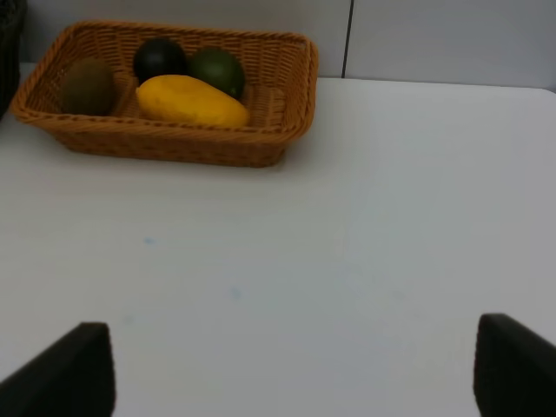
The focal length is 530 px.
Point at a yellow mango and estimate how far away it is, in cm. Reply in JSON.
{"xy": [182, 99], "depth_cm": 53.7}
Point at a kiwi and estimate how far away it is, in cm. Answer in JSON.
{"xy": [88, 89], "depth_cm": 55.4}
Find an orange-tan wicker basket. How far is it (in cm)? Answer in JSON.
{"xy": [281, 61], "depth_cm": 64.6}
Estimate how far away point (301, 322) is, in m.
0.44
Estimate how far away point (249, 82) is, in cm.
66.2
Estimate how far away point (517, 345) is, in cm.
11.3
